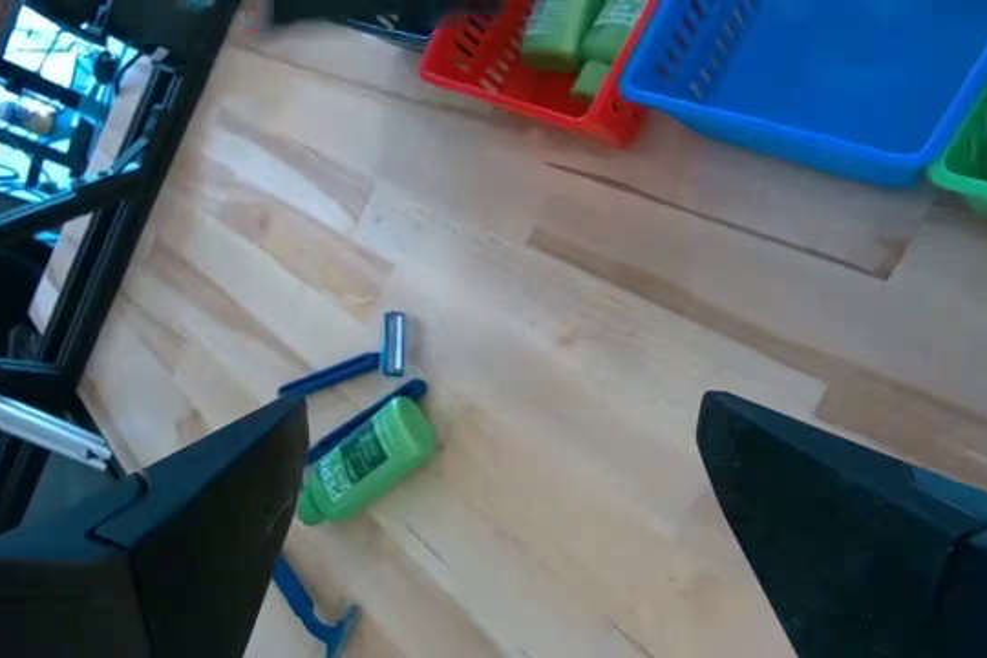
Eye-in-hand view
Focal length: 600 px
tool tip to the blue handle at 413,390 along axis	0.21 m
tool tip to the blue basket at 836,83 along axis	0.17 m
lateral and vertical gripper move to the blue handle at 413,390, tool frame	0.04 m left; 0.09 m down
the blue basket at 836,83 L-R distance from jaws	0.14 m right
